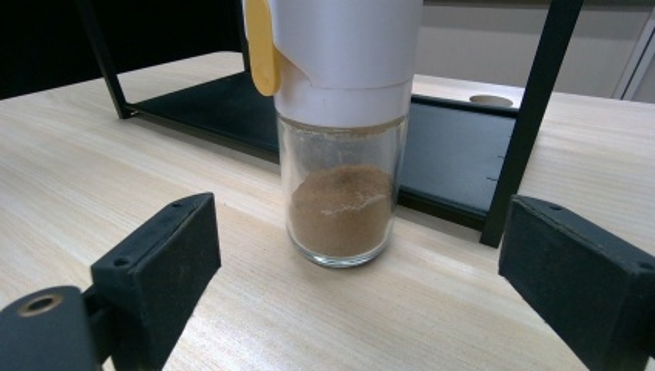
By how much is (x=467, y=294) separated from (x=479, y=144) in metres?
0.151

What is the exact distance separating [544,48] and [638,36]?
1.331 metres

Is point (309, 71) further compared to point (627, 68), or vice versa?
point (627, 68)

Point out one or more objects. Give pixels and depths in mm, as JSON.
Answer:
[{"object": "jar", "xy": [340, 139], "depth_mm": 140}]

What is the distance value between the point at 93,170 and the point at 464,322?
0.292 meters

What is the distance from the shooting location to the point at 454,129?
0.302m

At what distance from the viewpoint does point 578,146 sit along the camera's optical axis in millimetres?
298

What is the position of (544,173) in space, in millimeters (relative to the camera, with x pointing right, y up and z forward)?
(170, 9, 261)

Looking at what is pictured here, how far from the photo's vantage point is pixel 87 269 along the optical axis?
0.184 metres

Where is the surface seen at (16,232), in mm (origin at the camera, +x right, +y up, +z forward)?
(-199, -30, 214)

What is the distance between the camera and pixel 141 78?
50.4cm

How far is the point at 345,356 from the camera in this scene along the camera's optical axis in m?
0.141

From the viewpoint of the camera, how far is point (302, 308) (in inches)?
6.34

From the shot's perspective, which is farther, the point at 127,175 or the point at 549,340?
the point at 127,175

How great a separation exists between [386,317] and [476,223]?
9.0cm

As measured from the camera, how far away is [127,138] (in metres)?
0.324

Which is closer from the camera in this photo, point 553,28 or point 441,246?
point 553,28

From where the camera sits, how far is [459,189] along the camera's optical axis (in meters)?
0.224
